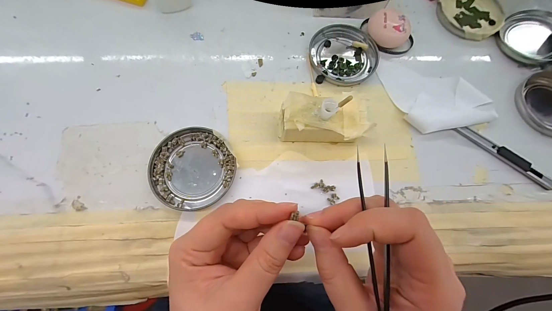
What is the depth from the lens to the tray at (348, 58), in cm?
27.4
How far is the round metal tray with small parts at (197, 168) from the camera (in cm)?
22.5
